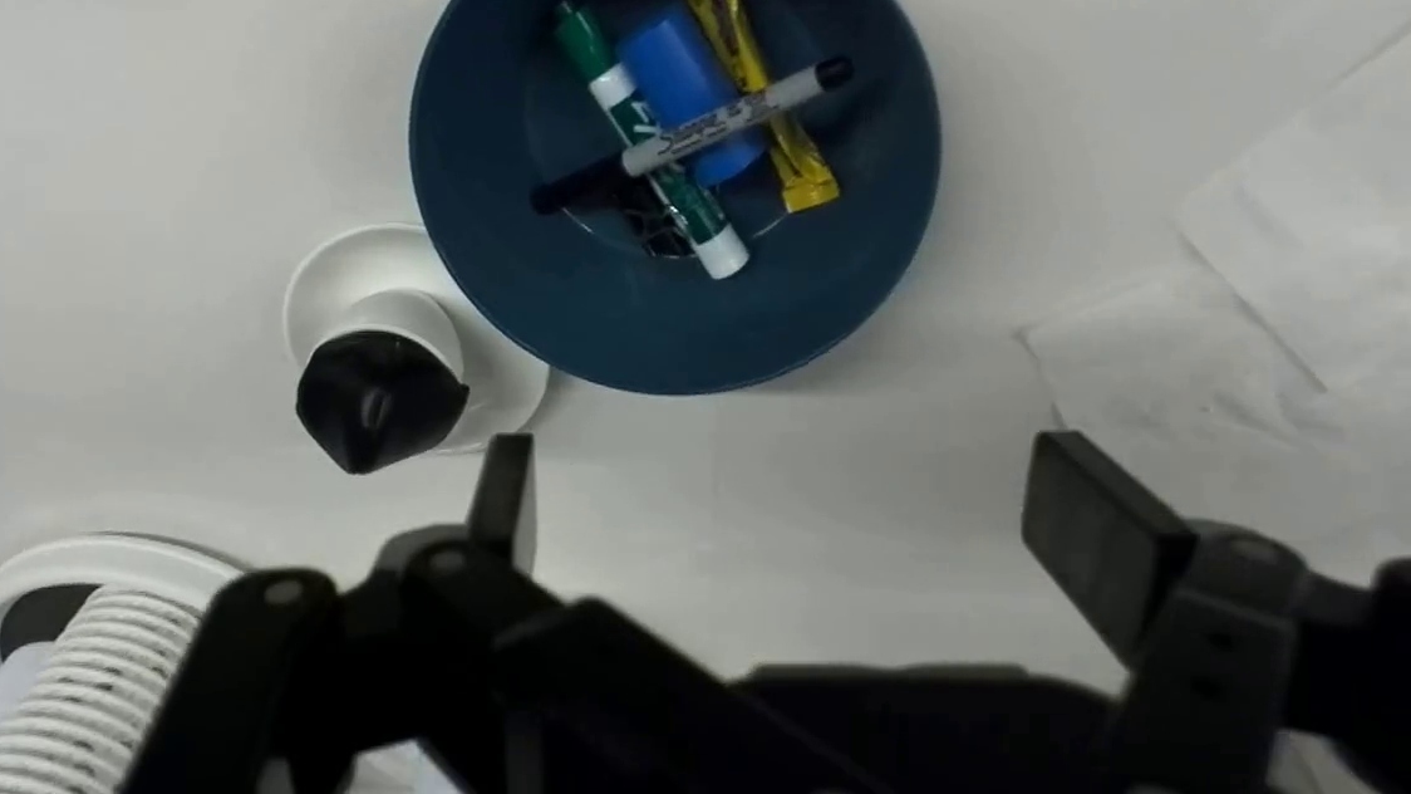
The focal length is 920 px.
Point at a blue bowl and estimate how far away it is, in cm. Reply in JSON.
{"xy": [627, 318], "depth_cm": 37.4}
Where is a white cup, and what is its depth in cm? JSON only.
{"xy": [398, 312], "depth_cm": 36.6}
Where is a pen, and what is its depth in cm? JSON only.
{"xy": [665, 148], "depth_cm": 32.5}
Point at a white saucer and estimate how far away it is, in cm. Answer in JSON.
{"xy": [382, 258], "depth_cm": 39.5}
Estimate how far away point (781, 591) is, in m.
0.50
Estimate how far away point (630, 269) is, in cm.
38.8
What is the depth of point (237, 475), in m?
0.49
